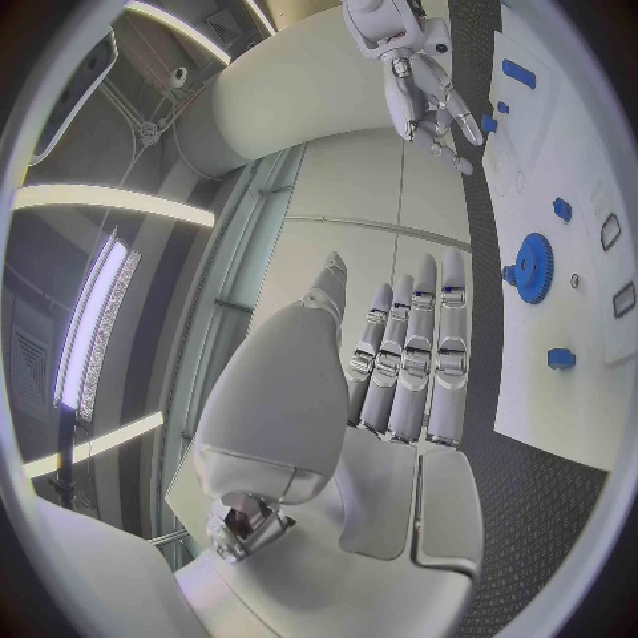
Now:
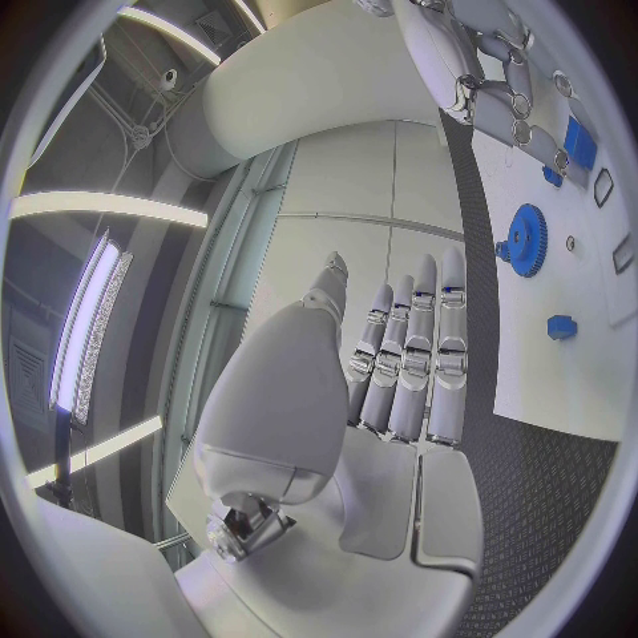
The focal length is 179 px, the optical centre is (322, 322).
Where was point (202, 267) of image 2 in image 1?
[208, 266]
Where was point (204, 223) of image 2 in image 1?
[210, 222]
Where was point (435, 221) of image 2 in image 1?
[441, 230]
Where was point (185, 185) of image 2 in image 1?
[192, 183]
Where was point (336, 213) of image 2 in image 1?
[343, 218]
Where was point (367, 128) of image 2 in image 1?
[375, 133]
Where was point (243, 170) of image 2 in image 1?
[251, 171]
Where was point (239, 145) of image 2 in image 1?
[248, 146]
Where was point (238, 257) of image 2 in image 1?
[244, 257]
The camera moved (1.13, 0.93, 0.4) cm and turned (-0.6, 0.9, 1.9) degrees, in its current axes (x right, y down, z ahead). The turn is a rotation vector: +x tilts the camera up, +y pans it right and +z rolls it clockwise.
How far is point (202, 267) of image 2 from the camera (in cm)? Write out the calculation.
Match in image 1: (208, 266)
Lens distortion: too large to triangulate
Estimated depth ≈ 146.4 cm
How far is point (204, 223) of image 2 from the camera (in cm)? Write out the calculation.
Match in image 1: (210, 222)
Lens distortion: too large to triangulate
Estimated depth ≈ 124.6 cm
